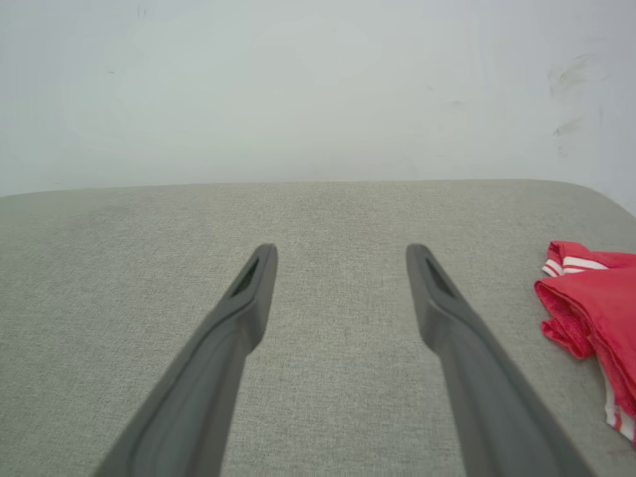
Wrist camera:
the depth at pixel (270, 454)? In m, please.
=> ~0.204 m.
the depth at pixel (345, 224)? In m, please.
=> ~0.385 m.
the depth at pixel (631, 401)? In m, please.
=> ~0.180 m.
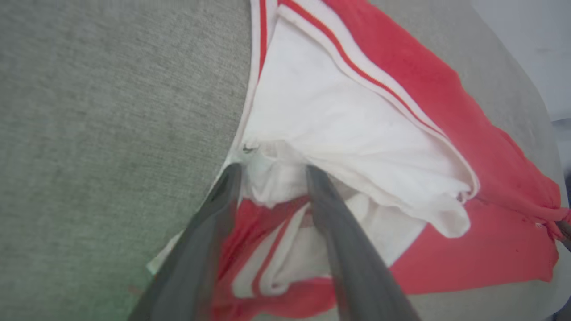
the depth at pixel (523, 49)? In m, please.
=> ~0.329 m.
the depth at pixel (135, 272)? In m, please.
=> ~0.085 m.
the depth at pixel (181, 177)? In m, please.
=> ~0.094 m.
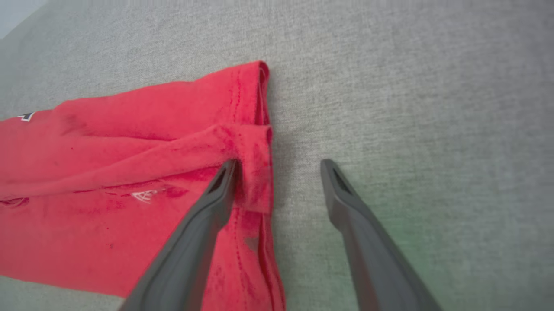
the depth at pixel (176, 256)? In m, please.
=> ~0.062 m.
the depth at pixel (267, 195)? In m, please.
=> ~0.103 m.
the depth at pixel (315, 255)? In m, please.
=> ~0.104 m.
